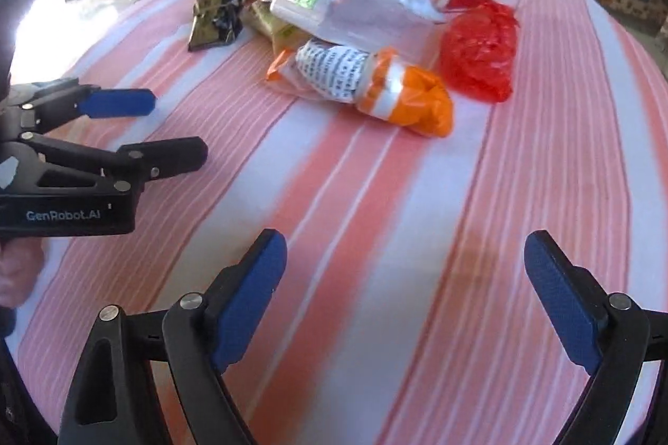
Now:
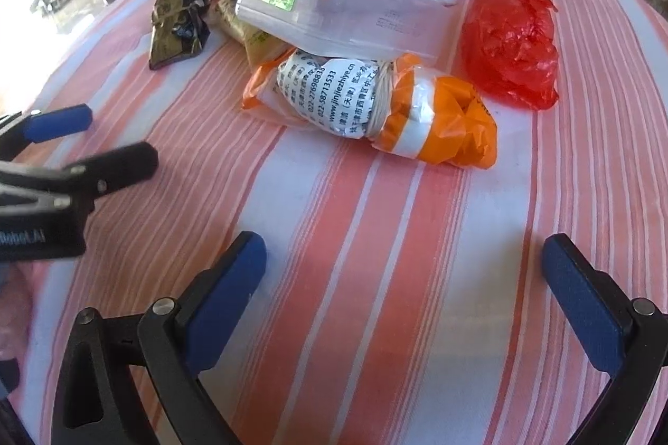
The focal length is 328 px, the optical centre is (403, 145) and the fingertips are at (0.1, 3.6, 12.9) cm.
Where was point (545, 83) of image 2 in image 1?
[500, 80]
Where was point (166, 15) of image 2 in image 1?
[207, 8]
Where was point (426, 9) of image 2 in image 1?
[417, 24]
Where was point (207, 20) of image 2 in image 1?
[241, 17]
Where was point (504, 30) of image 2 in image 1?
[468, 38]
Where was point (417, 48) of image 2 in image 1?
[405, 49]
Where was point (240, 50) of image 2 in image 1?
[266, 43]
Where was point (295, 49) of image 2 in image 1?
[312, 37]
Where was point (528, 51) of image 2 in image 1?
[487, 54]
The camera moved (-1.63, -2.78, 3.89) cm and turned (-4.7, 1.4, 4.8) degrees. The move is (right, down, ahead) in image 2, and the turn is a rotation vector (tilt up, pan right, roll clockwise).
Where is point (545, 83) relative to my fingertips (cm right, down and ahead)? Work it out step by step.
Match in image 1: (500, 80)
Lens distortion: too large to triangulate
Depth by eye ≈ 13.3 cm
Right of the camera ≈ 6.3 cm
Down from the camera ≈ -2.7 cm
Offset = (right, down, depth) − fingertips = (6.3, -2.7, 13.3) − (0.1, 3.6, 12.9) = (6.2, -6.3, 0.4) cm
Between the fingers? no
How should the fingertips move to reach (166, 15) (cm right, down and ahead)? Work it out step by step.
Match in image 1: (207, 8)
Lens distortion: too large to triangulate
Depth by eye ≈ 17.0 cm
Right of the camera ≈ -16.4 cm
Down from the camera ≈ -9.1 cm
Offset = (right, down, depth) − fingertips = (-16.4, -9.1, 17.0) − (0.1, 3.6, 12.9) = (-16.5, -12.7, 4.1) cm
Between the fingers? no
